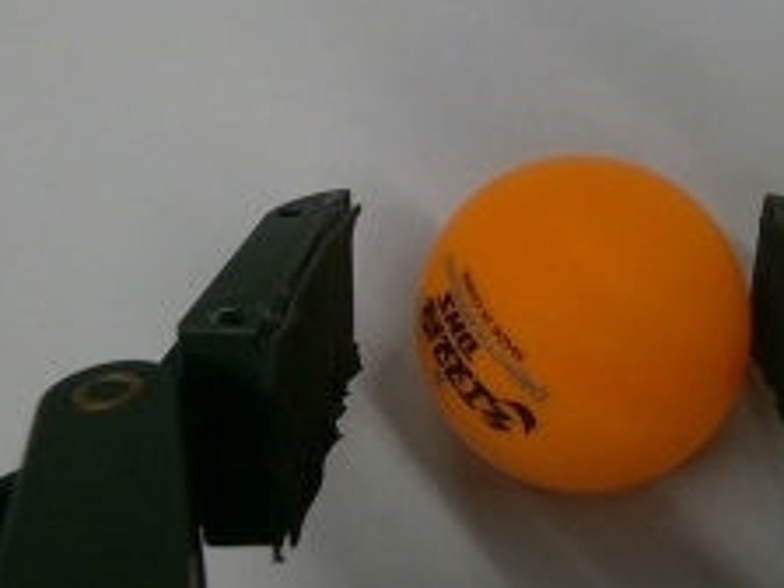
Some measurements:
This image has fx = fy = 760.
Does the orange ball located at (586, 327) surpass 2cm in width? yes
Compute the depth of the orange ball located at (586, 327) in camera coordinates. 77mm
